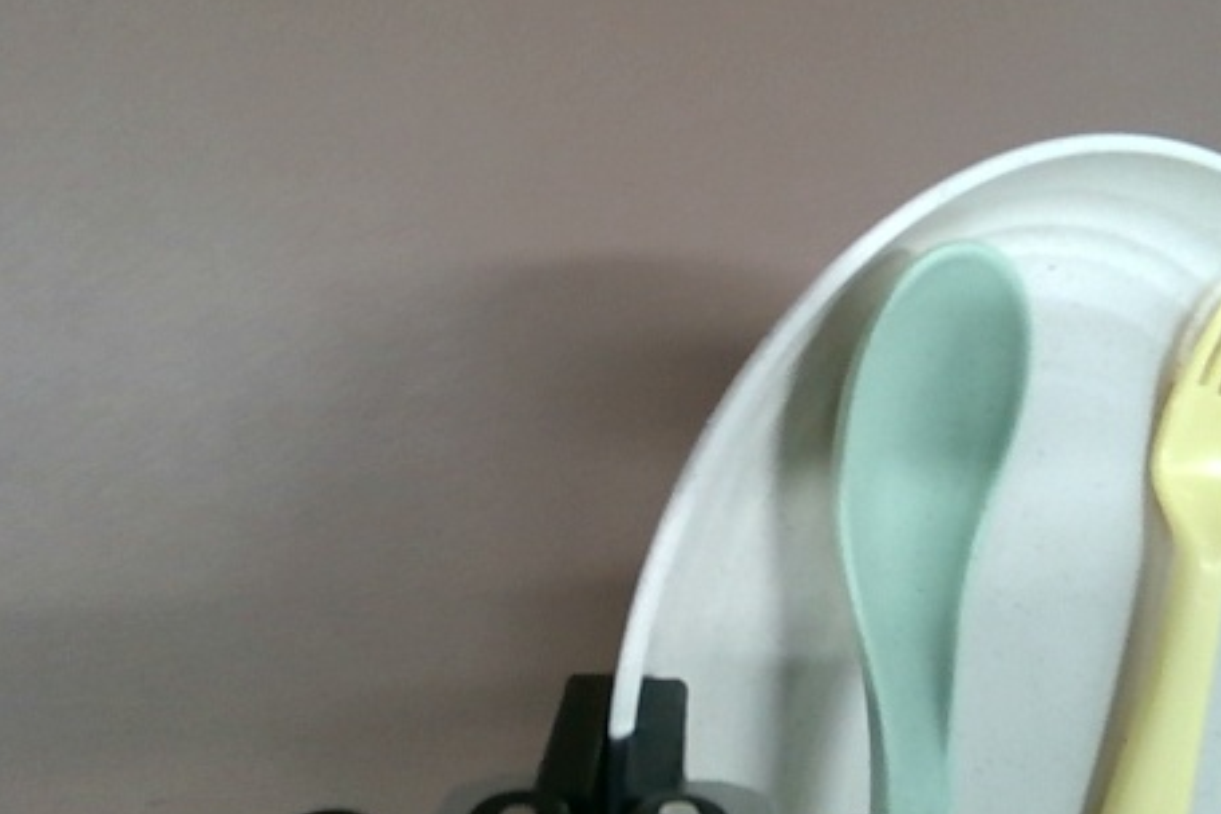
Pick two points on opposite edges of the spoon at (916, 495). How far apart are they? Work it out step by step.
Physical size ≈ 8.2 cm
Endpoints: (872, 759), (958, 244)
Apparent size = √((958 - 872)² + (759 - 244)²) = 522 px
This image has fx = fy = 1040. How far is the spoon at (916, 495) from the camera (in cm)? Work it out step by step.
Depth = focal length · physical size / apparent size = 1040 · 8.2 / 522 = 16.3 cm
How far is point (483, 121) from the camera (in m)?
0.291
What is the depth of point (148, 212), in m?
0.277
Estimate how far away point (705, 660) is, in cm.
16.3
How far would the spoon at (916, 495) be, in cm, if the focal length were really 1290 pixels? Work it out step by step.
Depth = focal length · physical size / apparent size = 1290 · 8.2 / 522 = 20.3 cm
